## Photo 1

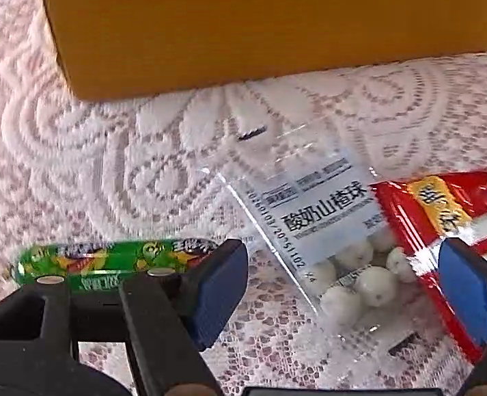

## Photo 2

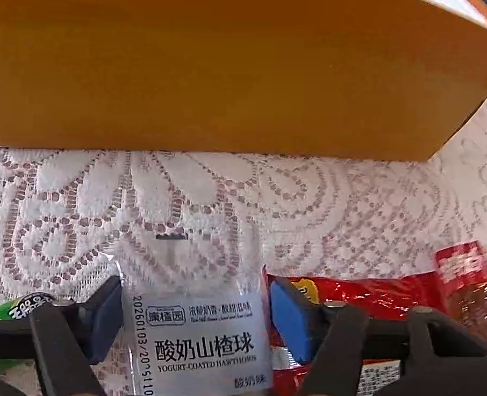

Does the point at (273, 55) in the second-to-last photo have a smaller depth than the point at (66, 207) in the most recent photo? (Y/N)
N
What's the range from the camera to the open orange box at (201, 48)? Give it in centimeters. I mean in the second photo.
15.1 centimetres
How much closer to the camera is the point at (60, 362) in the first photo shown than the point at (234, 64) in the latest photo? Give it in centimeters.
9.0 centimetres
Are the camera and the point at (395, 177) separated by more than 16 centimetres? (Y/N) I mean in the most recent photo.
Y
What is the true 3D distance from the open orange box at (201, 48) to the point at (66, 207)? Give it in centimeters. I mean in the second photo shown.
9.0 centimetres
